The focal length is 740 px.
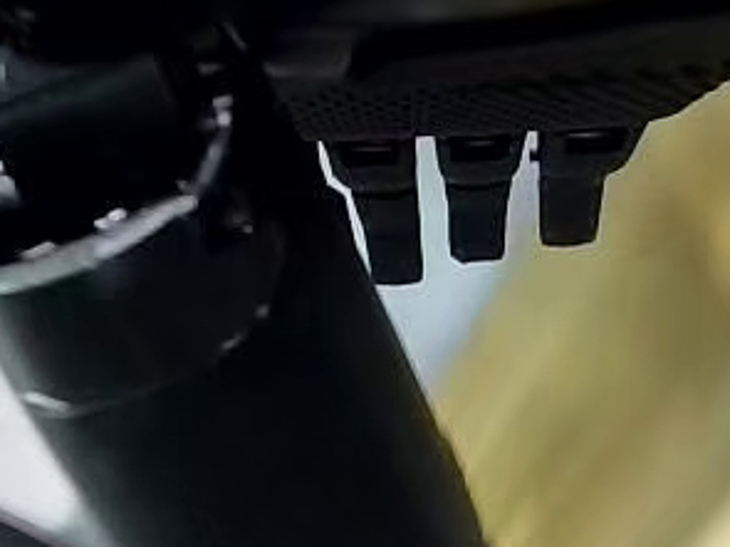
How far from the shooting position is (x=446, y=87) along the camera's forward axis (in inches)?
2.60

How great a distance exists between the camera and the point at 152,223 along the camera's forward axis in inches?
2.22

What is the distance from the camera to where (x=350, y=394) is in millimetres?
68

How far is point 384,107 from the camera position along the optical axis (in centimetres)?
7.0

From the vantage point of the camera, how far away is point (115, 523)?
6.8 centimetres

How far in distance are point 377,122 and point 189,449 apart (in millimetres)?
36

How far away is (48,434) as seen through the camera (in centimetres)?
6.4

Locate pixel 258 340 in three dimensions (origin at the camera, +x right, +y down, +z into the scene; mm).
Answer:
(-9, 6, 62)

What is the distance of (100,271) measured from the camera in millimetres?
56

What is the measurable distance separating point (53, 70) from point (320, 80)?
20 millimetres

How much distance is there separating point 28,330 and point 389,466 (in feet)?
0.113

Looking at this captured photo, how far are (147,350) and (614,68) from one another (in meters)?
0.045

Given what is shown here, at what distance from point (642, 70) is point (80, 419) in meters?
0.055

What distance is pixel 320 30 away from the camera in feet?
0.186

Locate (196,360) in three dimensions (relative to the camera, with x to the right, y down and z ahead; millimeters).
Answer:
(-14, 7, 61)

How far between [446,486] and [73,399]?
3.9 centimetres

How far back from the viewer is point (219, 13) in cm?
5.5

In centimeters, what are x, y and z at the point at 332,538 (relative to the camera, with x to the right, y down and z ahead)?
(-0.3, 2.6, 7.1)
